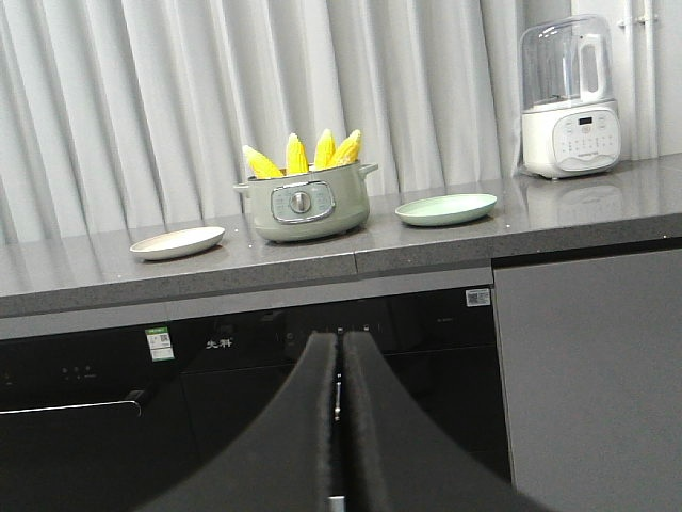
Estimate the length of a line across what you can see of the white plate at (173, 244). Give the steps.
Physical size ≈ 18.0 cm
Opposite edges: (133, 252), (222, 235)
Size in the image = √((222 − 133)² + (252 − 235)²) = 91 px
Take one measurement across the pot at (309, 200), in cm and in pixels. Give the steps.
Physical size ≈ 12.2 cm
Opposite edges: (305, 173), (315, 237)
Size in the image = √((315 − 305)² + (237 − 173)²) = 65 px
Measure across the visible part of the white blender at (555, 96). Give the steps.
Physical size ≈ 22.1 cm
Opposite edges: (523, 97), (611, 95)
Size in the image = √((611 − 523)² + (97 − 95)²) = 88 px
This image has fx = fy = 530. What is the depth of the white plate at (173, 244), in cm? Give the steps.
Depth = focal length × physical size / size in the image = 530 × 18.0 / 91 = 104.8 cm
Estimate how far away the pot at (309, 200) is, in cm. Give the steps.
Depth = focal length × physical size / size in the image = 530 × 12.2 / 65 = 99.5 cm
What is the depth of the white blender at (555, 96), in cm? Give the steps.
Depth = focal length × physical size / size in the image = 530 × 22.1 / 88 = 133.1 cm
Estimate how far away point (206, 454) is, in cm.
105.7
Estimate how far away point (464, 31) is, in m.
1.404
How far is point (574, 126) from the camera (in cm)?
123.6
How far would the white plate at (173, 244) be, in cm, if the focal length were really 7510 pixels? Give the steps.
Depth = focal length × physical size / size in the image = 7510 × 18.0 / 91 = 1485.5 cm
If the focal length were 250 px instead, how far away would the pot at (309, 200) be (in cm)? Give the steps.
Depth = focal length × physical size / size in the image = 250 × 12.2 / 65 = 46.9 cm
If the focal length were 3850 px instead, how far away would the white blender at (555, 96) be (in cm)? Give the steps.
Depth = focal length × physical size / size in the image = 3850 × 22.1 / 88 = 966.9 cm
